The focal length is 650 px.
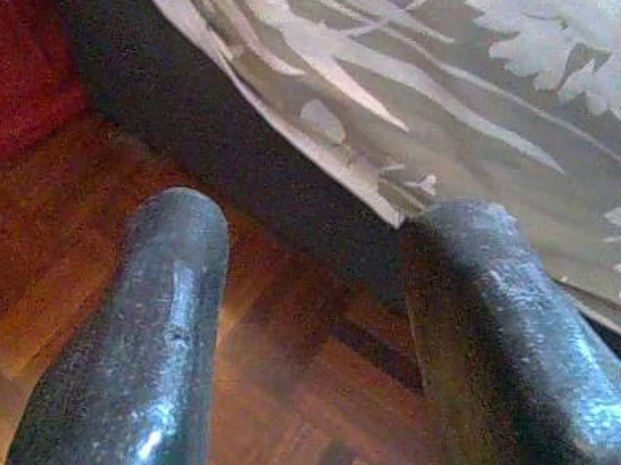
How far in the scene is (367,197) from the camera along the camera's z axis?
0.412 meters

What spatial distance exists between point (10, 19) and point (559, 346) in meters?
0.562

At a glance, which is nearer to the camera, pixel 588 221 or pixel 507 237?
pixel 507 237

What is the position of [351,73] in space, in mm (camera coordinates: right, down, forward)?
(22, -87, 344)

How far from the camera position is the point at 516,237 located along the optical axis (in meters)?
0.086

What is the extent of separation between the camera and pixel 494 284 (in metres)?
0.075

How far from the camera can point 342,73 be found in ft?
1.136

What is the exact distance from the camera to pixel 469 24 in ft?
0.941

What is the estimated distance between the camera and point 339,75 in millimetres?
348

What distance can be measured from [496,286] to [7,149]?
59.5cm

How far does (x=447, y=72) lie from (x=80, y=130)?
17.00 inches

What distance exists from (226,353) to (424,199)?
0.260m

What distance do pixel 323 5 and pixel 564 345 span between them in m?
0.288

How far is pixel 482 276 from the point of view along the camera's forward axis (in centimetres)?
7.7

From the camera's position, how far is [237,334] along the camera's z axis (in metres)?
0.569

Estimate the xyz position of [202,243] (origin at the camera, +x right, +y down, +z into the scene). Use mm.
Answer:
(-15, 1, 86)

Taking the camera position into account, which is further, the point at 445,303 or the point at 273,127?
the point at 273,127

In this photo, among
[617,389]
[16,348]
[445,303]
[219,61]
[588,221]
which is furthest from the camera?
[16,348]

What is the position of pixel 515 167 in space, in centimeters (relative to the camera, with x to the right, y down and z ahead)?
(10.5, -3.4, 33.5)

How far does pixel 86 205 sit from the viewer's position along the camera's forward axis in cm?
59.4

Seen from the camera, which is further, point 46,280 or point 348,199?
point 46,280

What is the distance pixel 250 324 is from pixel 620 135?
36.5 cm

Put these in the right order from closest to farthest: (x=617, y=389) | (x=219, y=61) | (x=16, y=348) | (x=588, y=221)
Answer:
(x=617, y=389), (x=588, y=221), (x=219, y=61), (x=16, y=348)
